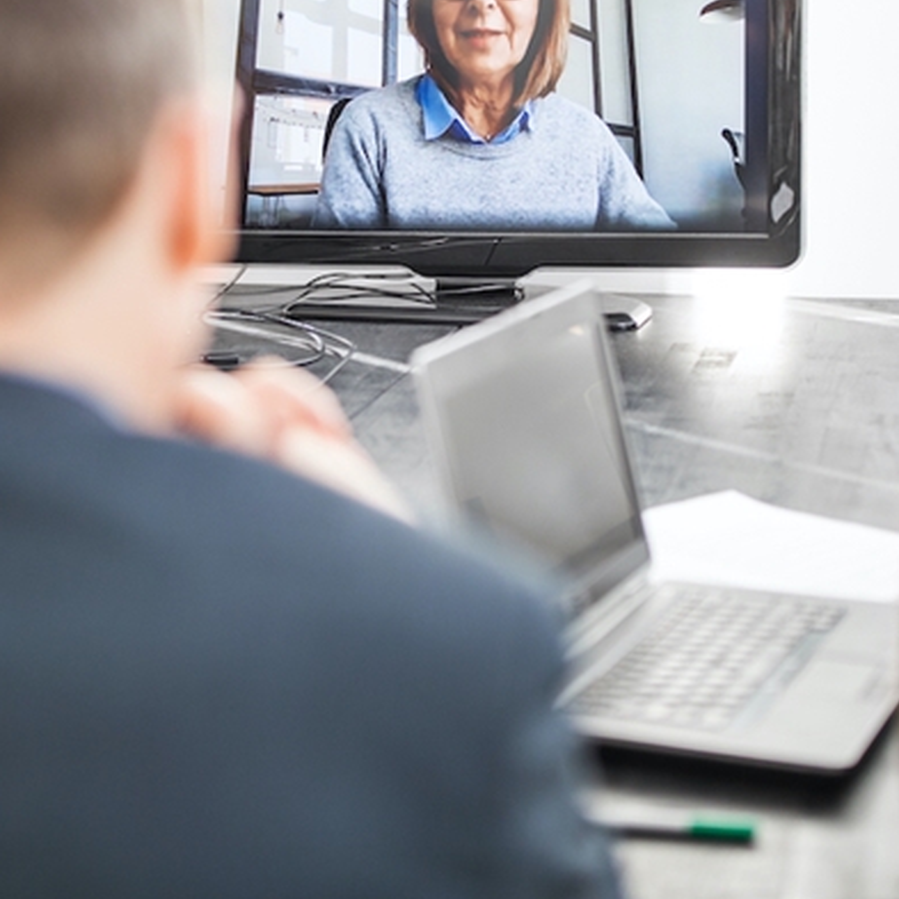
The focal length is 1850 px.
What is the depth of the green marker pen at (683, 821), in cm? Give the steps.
Edges: (588, 812), (758, 837)
True size across the line of sight ≈ 9.5 cm
Size in the image = √((758 − 588)² + (837 − 812)²) = 172 px
Distance from the camera = focal length × true size / size in the image = 1850 × 9.5 / 172 = 102.2 cm
